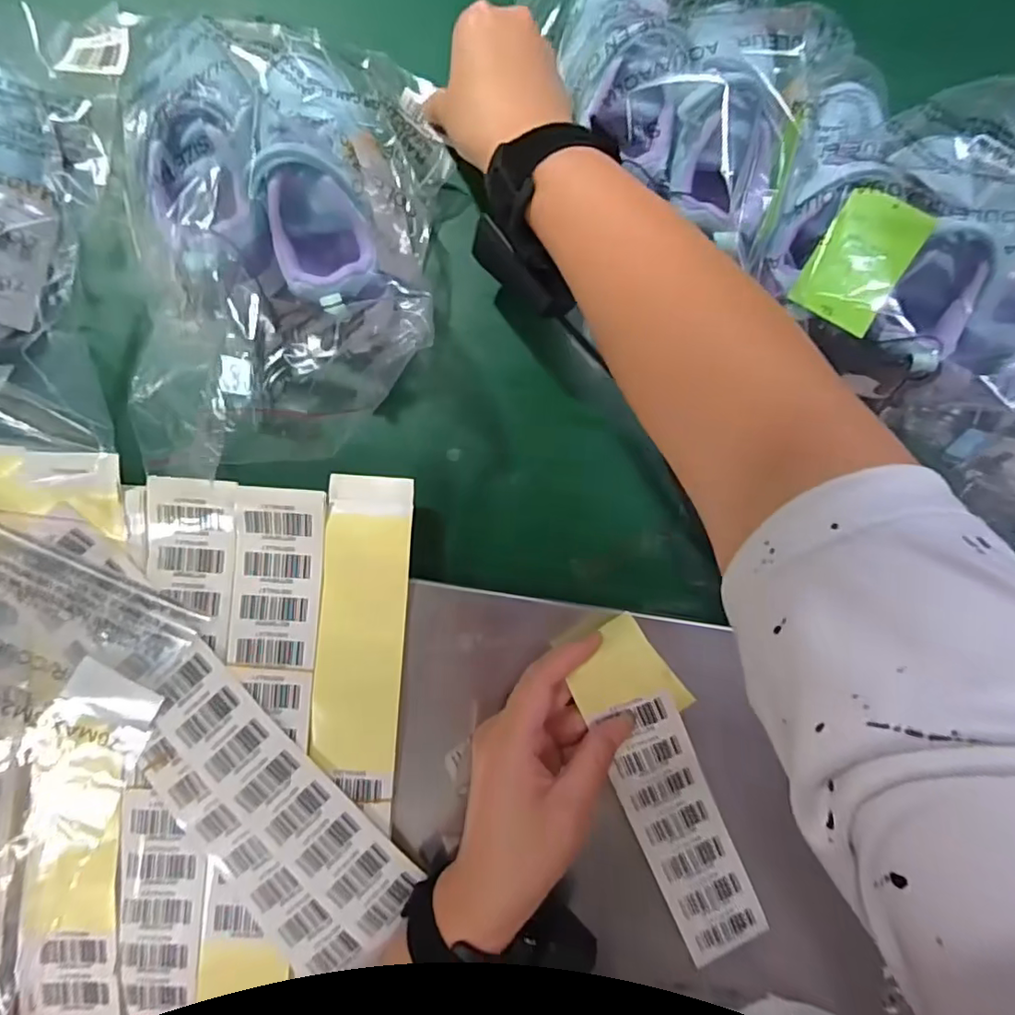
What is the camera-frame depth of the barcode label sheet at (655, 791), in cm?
34.4
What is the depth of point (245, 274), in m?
0.305
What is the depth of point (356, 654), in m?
0.343
